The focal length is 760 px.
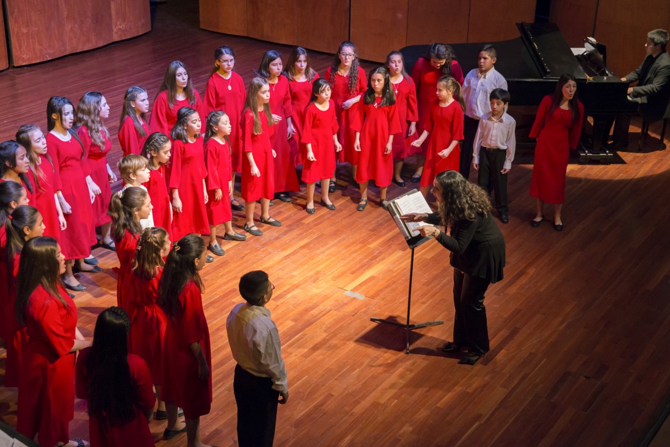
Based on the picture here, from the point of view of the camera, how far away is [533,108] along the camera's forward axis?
8.61 m

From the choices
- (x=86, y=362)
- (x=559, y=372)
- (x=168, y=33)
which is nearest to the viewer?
(x=86, y=362)

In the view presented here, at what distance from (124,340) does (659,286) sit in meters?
4.15

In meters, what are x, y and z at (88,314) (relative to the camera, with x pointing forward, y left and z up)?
(5.27, 1.70, -0.63)

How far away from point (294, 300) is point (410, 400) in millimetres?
1313

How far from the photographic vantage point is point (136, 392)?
3391mm

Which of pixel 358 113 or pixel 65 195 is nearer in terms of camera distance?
pixel 65 195

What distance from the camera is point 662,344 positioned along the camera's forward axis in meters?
5.09

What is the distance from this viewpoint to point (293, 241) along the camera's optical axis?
633cm

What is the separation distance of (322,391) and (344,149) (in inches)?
118

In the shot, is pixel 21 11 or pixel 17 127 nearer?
pixel 17 127

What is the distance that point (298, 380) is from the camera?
4.70 meters

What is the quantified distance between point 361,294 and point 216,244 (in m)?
1.29

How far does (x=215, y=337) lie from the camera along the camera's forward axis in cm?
508

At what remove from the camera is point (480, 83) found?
265 inches

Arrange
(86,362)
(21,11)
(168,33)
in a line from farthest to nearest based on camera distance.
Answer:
(168,33) → (21,11) → (86,362)

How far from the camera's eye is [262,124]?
20.5 ft

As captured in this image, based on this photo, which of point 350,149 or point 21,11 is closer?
point 350,149

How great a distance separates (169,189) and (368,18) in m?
5.80

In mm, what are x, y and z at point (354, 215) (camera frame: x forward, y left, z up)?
(6809, -174, 68)

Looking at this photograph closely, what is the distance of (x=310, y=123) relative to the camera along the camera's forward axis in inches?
255

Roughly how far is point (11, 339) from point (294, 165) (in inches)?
128

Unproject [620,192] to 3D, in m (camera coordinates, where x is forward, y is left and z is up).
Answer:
(7.31, -2.74, 0.30)
